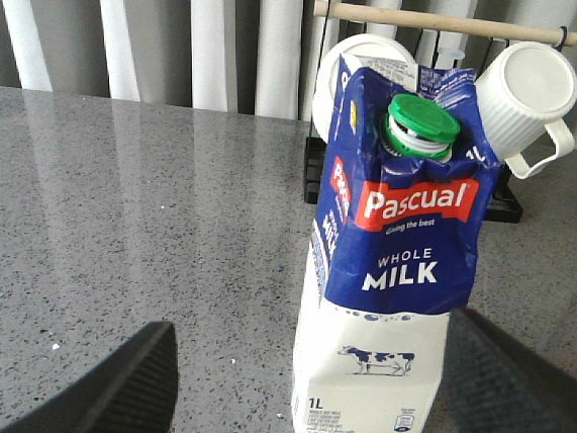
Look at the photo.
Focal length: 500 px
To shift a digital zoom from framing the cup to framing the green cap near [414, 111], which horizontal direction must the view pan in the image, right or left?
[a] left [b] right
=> a
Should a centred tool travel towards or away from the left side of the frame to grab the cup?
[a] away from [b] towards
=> a
